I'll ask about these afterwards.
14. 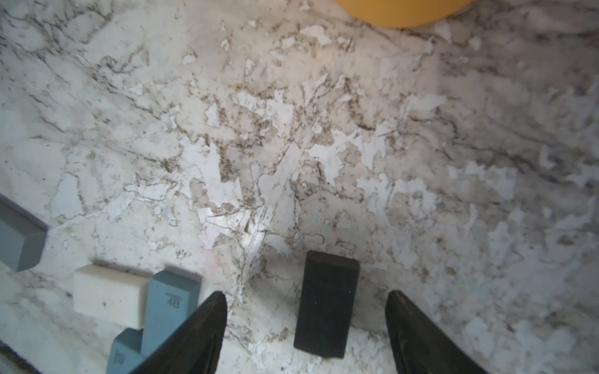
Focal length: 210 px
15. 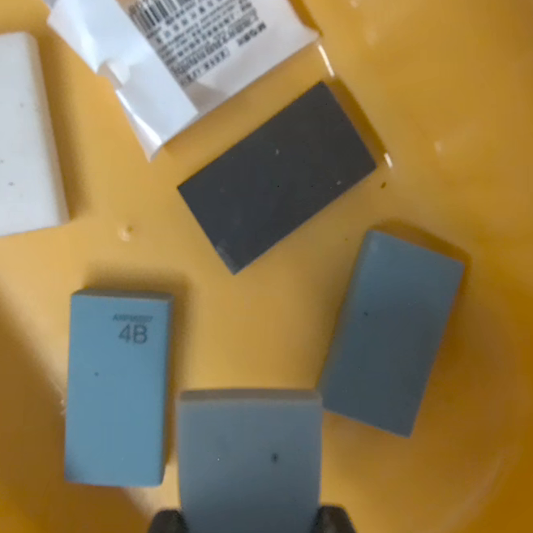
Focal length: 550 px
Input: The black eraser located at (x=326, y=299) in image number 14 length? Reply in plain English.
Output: Maybe 5 cm.
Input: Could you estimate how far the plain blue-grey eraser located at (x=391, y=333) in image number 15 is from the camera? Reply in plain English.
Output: The depth is 14 cm.
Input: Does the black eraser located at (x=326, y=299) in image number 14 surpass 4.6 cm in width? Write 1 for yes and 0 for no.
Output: 0
